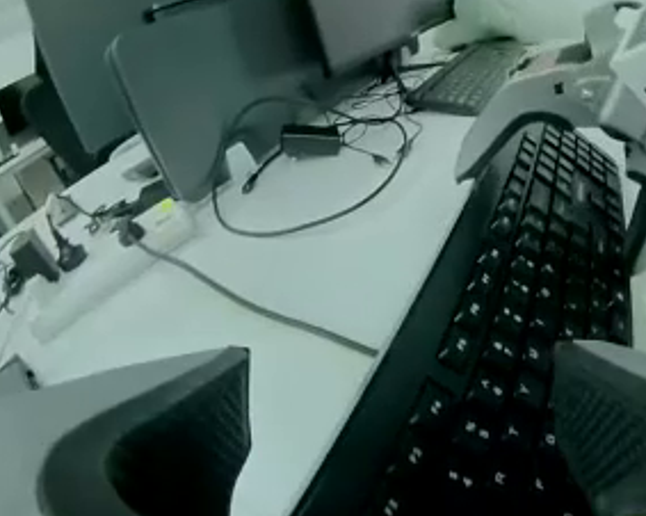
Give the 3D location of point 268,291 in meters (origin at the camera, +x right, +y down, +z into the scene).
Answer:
(-0.052, 0.032, 0.339)

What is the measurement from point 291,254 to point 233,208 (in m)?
0.156

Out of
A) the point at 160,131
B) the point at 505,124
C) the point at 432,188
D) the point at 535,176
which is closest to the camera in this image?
the point at 505,124

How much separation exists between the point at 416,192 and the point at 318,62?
36.6 centimetres

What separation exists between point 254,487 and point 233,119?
1.451 feet

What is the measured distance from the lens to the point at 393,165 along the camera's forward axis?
0.439 meters

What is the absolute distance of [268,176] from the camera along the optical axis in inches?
20.59

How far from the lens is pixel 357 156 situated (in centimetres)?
48.9

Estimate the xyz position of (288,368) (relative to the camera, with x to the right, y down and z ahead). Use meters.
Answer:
(-0.027, 0.084, 0.268)

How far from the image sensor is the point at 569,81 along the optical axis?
0.421 ft

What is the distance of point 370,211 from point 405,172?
0.083 metres

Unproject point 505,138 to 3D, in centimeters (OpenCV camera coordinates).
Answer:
(11.2, -7.3, 18.3)

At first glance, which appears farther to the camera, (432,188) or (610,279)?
(432,188)

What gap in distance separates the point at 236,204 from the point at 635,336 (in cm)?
47.1

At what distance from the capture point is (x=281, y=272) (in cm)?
35.1

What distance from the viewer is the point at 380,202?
38.8cm

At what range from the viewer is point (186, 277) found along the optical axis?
0.395 meters

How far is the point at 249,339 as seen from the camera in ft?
0.989

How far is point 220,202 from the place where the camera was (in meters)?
0.508

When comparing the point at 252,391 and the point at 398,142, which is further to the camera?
the point at 398,142

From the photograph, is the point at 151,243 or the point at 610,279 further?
the point at 151,243

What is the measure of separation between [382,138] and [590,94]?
0.407m

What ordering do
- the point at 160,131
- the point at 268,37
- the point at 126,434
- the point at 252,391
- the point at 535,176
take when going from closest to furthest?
1. the point at 126,434
2. the point at 535,176
3. the point at 252,391
4. the point at 160,131
5. the point at 268,37
